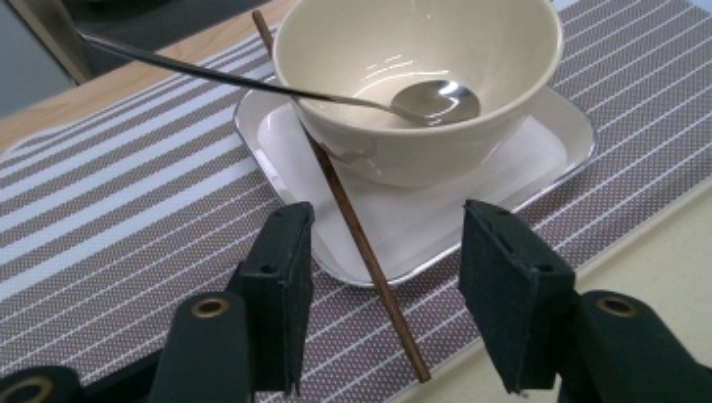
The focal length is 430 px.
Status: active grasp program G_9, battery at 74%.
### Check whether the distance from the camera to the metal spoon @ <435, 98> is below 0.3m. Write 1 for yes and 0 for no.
1

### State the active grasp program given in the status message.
The active grasp program is G_9.

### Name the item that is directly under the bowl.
The pale tray

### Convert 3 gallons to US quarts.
3 US gallons is equal to 12 US quarts.

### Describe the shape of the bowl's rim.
Round

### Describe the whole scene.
A cream bowl with a metal spoon in it sits on a pale tray, with a thin brown stick lying across the tray. The tray rests on a striped placemat. Two dark gripper fingers reach in from the bottom of the view.

